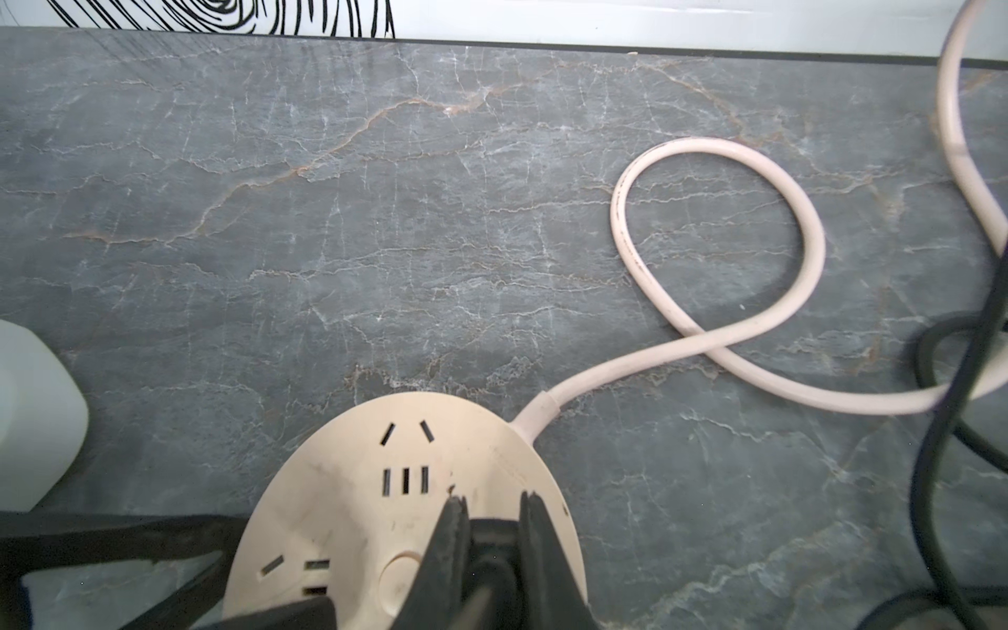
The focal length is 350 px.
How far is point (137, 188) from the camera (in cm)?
21.2
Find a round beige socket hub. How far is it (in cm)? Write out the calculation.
Position in the image: (348, 510)
Edges: (244, 534), (557, 486)
Apparent size = √((557 - 244)² + (534 - 486)²) = 317 px
Actual size ≈ 10.0 cm
Distance from the camera = focal length × actual size / apparent size = 350 × 10.0 / 317 = 11.0 cm
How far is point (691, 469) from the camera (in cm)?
13.8
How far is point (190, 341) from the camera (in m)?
0.171
